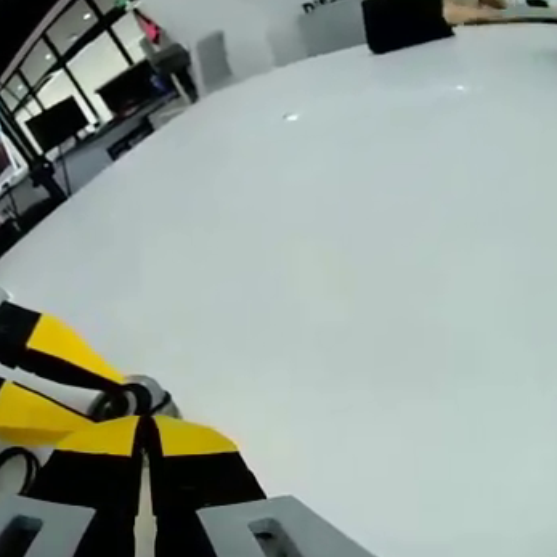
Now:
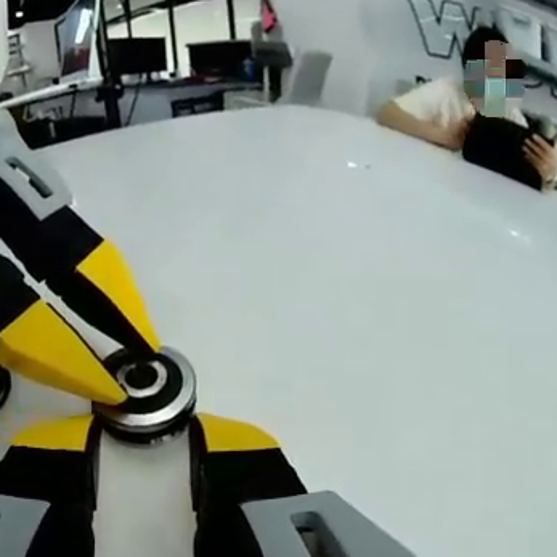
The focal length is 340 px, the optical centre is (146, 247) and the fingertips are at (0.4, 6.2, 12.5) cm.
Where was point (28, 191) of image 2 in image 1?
out of view
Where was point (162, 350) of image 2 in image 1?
[128, 380]
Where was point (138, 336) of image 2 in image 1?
[101, 377]
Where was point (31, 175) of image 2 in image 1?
out of view
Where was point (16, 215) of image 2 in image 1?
out of view
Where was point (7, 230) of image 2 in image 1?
out of view
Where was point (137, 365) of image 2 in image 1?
[112, 401]
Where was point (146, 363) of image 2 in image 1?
[119, 396]
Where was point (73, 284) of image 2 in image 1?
[33, 359]
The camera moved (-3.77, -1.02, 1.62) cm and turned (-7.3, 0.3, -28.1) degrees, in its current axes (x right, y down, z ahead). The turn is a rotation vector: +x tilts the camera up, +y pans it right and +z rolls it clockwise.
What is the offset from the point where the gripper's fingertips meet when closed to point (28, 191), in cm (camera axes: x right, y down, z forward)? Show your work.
Match in image 1: out of view, so can't triangulate
Depth by eye ≈ 13.3 cm
Right of the camera ≈ -4.9 cm
Down from the camera ≈ -2.3 cm
Offset = (right, down, depth) - fingertips = (-4.9, -2.3, 13.3) - (0.4, 6.2, 12.5) = (-5.3, -8.5, 0.8) cm
Between the fingers? no
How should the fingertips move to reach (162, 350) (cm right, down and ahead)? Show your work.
Match in image 1: (128, 380)
Lens distortion: too large to triangulate
Depth by eye ≈ 13.7 cm
Right of the camera ≈ 0.7 cm
Down from the camera ≈ 4.3 cm
Offset = (right, down, depth) - fingertips = (0.7, 4.3, 13.7) - (0.4, 6.2, 12.5) = (0.3, -1.9, 1.2) cm
Between the fingers? no
